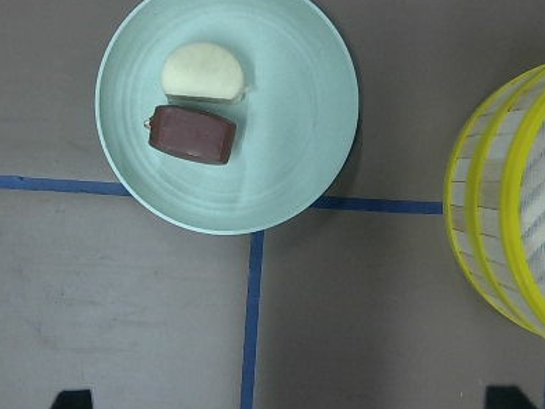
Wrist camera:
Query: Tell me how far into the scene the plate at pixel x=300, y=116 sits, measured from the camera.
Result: The plate at pixel x=300, y=116 sits about 51.0 centimetres away.
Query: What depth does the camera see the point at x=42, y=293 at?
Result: Roughly 51.0 centimetres.
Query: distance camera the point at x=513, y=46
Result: I'd estimate 51.6 centimetres.
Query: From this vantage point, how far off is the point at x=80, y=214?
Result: Roughly 50.8 centimetres from the viewpoint.
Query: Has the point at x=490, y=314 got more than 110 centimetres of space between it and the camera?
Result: No
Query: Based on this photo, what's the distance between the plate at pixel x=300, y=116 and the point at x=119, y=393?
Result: approx 26.5 centimetres
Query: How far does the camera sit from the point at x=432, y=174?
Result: Roughly 51.9 centimetres.
